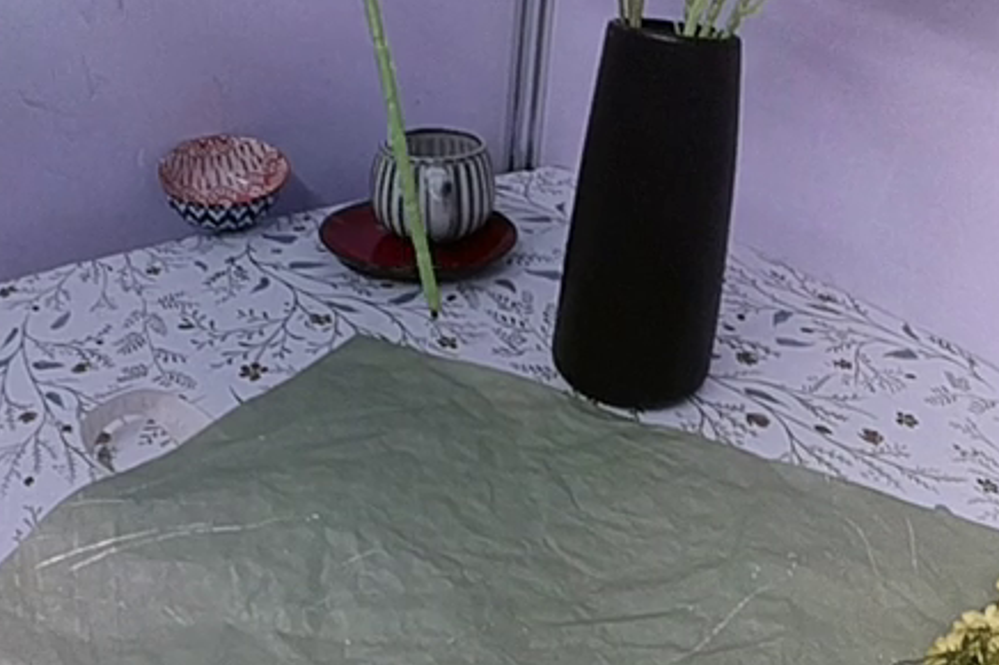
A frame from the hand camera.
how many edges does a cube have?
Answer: 12 edges
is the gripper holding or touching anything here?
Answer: The gripper isn't visible; a green stem comes in from the top edge, but whatever is holding it is out of view.
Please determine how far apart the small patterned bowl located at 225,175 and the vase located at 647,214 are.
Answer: ~45.5 centimetres.
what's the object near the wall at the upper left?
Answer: a small red and blue patterned bowl
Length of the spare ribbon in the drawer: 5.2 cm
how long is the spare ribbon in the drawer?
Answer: The spare ribbon is 5.2 cm long.
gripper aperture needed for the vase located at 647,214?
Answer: ~8.7 centimetres.
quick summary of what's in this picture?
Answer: A floral-print tabletop with a tall black vase, a striped cup on a dark red saucer, a green stem hanging in from above and a crinkled grey-green sheet in front.
